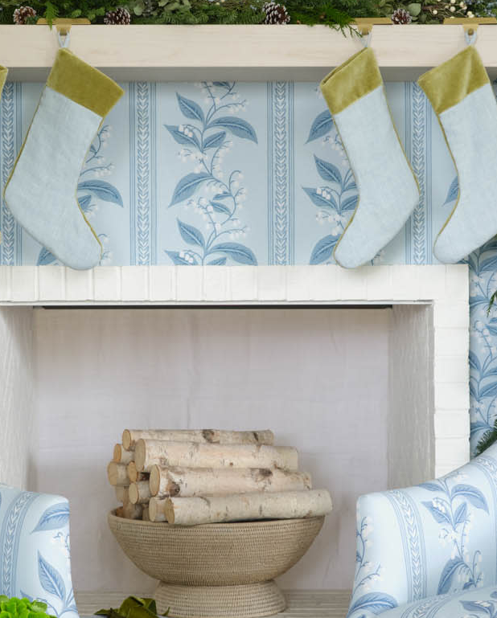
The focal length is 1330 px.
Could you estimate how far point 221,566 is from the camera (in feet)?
10.5

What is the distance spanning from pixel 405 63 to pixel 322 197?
14.6 inches

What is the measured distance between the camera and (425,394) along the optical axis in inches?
123

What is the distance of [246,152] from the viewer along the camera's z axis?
10.0 feet

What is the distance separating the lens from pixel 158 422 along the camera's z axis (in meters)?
3.70

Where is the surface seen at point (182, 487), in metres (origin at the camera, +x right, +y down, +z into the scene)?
(-0.16, 0.43, 3.22)

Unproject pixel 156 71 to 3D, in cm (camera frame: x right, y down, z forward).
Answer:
(-20, -53, 293)

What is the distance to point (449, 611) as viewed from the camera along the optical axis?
6.98ft

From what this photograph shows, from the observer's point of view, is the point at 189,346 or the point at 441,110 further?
the point at 189,346

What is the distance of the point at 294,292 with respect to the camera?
306 cm

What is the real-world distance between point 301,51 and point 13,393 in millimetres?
1109

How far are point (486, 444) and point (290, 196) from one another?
2.36 feet

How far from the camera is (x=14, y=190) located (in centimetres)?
289

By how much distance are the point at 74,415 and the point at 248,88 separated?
1.11 m

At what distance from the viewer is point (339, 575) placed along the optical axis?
3666mm

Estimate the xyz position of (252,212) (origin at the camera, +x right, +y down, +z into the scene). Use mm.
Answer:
(8, -223, 3066)

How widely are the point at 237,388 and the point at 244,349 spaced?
0.11 meters

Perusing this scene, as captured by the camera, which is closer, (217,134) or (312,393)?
(217,134)

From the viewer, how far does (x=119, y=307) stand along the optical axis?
10.4 feet

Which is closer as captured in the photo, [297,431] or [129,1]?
[129,1]

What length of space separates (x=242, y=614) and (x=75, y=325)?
0.91 m
